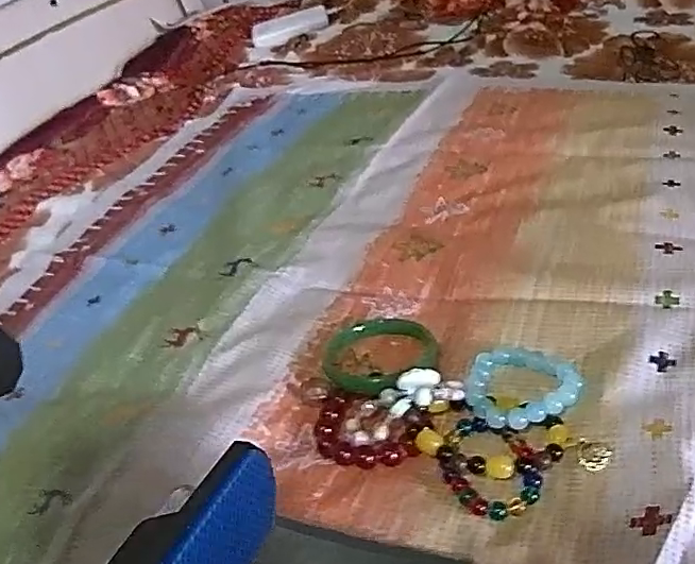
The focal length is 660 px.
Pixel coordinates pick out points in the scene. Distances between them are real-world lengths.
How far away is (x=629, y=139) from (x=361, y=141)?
0.282 m

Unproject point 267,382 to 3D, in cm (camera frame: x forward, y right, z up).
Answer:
(41.1, -5.3, -6.3)

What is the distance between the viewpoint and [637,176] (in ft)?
1.700

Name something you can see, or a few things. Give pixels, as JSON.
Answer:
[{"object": "red bead bracelet", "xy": [360, 434]}, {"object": "light-blue bead bracelet", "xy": [525, 389]}, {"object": "multicoloured bead strand", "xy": [493, 477]}, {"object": "green bangle", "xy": [382, 355]}]

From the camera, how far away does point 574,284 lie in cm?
41.7

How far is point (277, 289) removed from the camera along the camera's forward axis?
0.499 meters

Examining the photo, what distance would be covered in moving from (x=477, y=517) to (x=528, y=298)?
0.566 feet

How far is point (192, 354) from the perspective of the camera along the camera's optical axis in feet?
1.486

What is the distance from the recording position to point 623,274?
410mm

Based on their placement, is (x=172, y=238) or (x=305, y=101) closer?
(x=172, y=238)

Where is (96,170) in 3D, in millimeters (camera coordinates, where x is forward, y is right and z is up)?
(823, -344, 142)

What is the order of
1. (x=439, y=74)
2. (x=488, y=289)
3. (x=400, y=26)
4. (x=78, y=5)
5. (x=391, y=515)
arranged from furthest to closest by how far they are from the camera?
(x=78, y=5) → (x=400, y=26) → (x=439, y=74) → (x=488, y=289) → (x=391, y=515)

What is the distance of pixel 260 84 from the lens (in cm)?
95.3

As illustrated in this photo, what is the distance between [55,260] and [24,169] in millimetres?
315

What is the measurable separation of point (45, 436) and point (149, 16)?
1.074 metres

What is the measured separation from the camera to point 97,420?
0.417 metres

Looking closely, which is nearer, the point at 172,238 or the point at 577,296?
the point at 577,296

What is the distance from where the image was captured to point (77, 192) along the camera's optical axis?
30.71 inches
